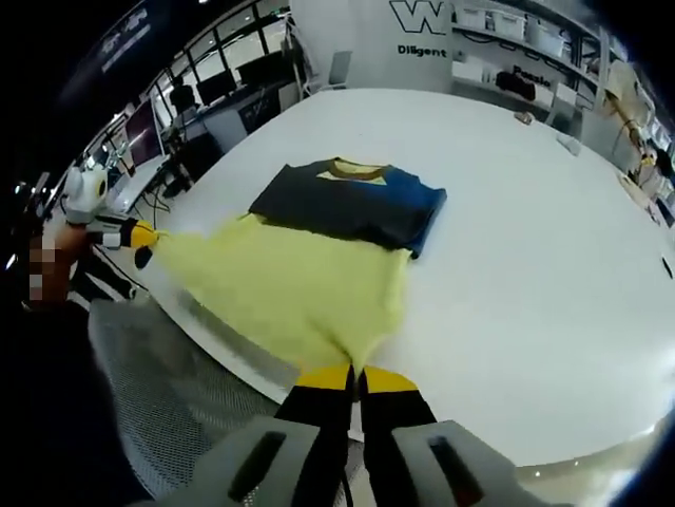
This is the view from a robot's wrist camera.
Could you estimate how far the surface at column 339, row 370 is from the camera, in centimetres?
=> Roughly 10.0 cm from the viewpoint.
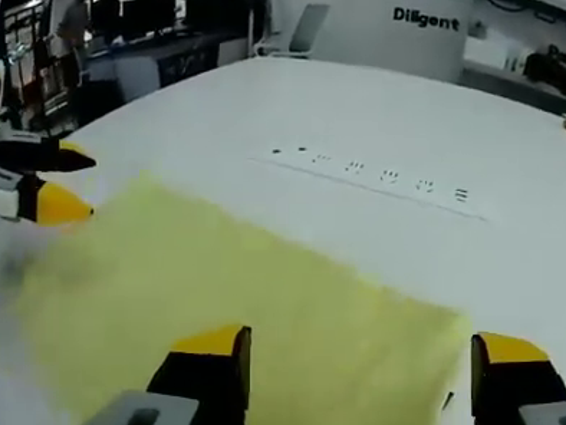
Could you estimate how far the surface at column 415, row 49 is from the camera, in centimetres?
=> Roughly 197.7 cm from the viewpoint.
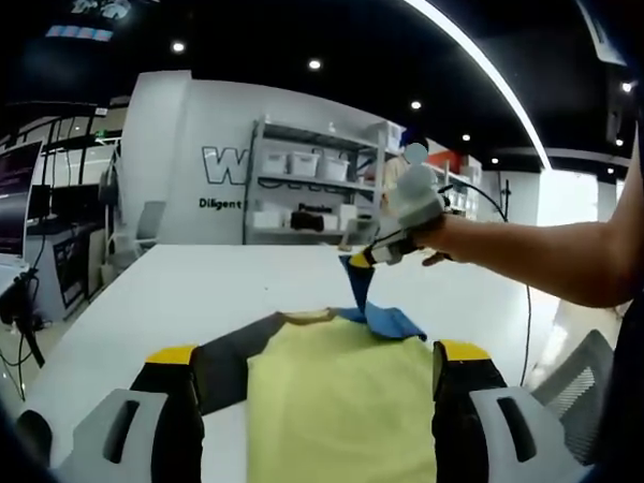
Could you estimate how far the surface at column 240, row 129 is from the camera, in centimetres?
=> Roughly 245.1 cm from the viewpoint.
